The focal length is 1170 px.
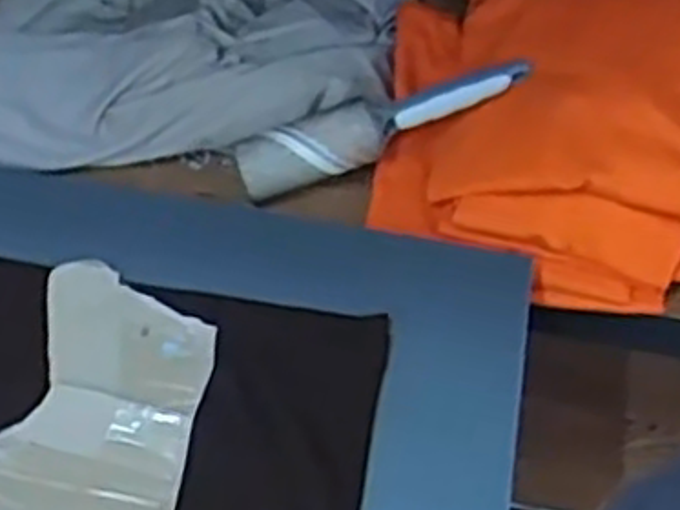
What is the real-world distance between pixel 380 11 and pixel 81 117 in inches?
10.30

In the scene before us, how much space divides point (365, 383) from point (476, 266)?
11.7 centimetres

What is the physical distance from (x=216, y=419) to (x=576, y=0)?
0.41 m

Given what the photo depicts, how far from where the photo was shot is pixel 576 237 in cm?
82.2

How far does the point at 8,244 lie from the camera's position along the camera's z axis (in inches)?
30.33

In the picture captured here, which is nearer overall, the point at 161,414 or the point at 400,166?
the point at 161,414

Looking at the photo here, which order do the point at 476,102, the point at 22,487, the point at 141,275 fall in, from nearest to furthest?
1. the point at 22,487
2. the point at 141,275
3. the point at 476,102

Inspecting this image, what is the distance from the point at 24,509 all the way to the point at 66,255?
17.8 cm

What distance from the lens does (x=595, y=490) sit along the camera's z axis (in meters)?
1.24

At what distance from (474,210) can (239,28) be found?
0.25 meters

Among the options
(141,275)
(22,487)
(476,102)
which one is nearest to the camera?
(22,487)

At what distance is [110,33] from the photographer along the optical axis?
3.093 feet

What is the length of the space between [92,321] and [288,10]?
330mm

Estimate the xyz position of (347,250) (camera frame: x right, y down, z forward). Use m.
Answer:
(0.005, -0.003, 0.778)

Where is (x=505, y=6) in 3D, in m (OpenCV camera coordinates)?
(0.124, -0.186, 0.895)

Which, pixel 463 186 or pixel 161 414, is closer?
pixel 161 414

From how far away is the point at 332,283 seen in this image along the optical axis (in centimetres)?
76.5

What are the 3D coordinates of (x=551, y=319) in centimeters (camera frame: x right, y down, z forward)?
(15.2, 4.7, 84.5)

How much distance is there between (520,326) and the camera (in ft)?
2.54

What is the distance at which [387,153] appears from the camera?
88.3 centimetres

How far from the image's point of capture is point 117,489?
679 millimetres

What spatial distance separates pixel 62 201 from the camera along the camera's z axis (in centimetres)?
80.3
